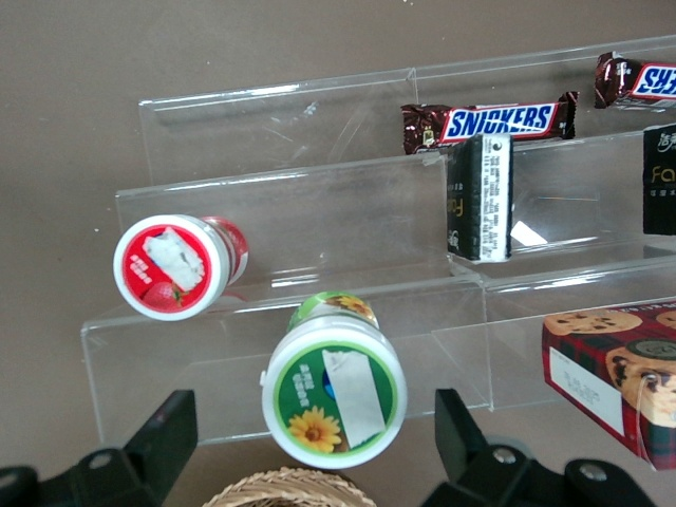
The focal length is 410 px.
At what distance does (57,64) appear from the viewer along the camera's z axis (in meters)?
0.36

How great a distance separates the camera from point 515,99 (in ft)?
1.22

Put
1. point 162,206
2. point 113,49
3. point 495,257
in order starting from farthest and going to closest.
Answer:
point 113,49 > point 162,206 > point 495,257

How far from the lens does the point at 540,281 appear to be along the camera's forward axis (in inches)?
9.44

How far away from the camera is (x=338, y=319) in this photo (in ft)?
0.53

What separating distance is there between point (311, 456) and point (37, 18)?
430mm

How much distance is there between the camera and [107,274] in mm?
374

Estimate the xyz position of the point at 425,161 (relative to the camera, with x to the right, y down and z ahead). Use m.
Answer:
(0.065, -0.074, 0.323)

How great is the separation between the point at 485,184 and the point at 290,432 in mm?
169

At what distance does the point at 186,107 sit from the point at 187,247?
21.5cm

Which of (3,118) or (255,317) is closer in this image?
(255,317)

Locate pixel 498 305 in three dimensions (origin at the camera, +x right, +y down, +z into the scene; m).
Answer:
(0.091, 0.030, 0.238)

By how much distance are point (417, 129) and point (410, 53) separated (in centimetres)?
8.6

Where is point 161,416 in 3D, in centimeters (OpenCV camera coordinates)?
(-5.3, 4.8, 11.8)

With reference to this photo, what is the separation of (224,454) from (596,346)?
346mm

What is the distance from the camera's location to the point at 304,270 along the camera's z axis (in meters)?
0.36

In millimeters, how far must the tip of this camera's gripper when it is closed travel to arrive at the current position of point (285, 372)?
18

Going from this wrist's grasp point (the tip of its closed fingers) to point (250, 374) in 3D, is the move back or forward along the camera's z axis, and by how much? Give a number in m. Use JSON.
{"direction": "forward", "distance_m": 0.081}

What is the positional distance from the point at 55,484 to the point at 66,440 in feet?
1.23

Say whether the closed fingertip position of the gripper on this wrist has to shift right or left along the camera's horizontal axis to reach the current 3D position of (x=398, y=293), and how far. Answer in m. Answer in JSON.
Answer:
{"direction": "right", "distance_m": 0.043}

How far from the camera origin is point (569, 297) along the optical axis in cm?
24.0

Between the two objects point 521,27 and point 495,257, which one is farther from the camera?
point 521,27

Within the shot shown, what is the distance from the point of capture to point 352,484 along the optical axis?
38.1 cm

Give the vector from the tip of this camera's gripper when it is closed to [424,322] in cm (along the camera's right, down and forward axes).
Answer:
(5.8, -1.3, 8.5)

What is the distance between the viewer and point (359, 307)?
0.21 m

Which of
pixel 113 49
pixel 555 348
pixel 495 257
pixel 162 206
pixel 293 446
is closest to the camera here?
pixel 293 446

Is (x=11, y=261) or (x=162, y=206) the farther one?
(x=11, y=261)
